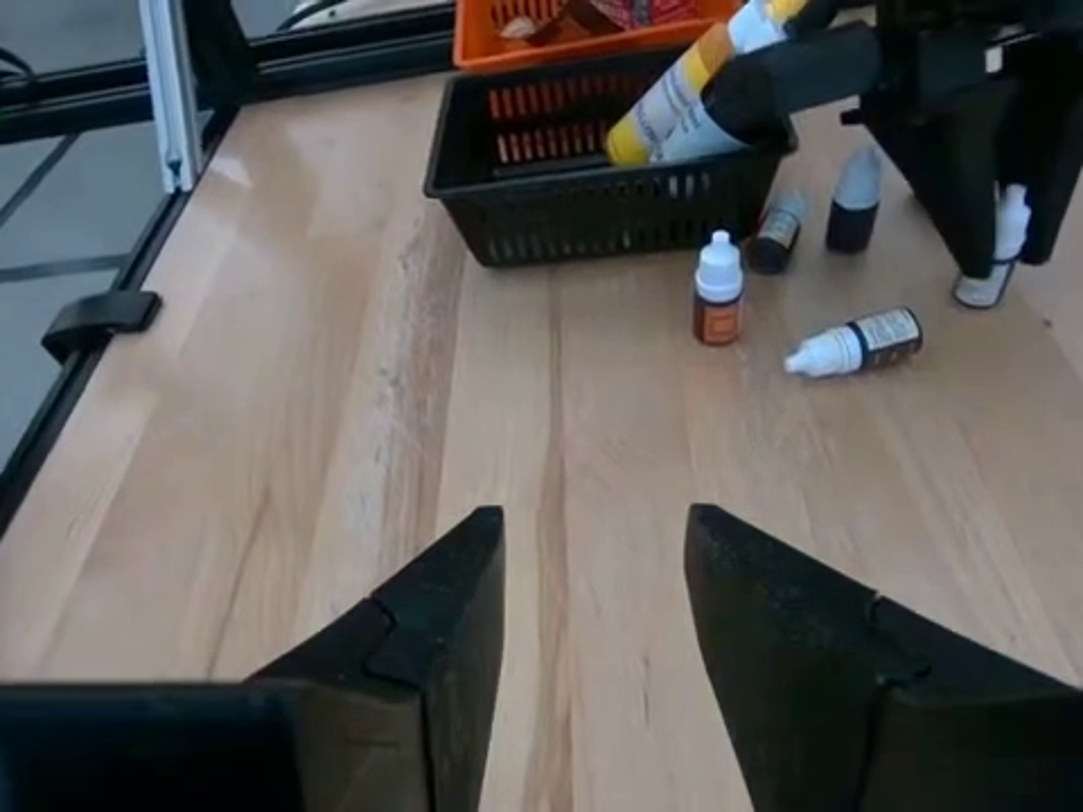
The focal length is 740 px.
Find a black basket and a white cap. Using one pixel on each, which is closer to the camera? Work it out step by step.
Black basket: pixel (547, 206), depth ≈ 32.1 cm
White cap: pixel (716, 274), depth ≈ 28.0 cm
Comparison: 28.0 < 32.1
Closer: white cap
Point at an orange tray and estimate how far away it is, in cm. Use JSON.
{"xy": [486, 55], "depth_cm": 42.5}
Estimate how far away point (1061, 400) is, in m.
0.260
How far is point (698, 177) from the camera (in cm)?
30.8
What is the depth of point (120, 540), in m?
0.292
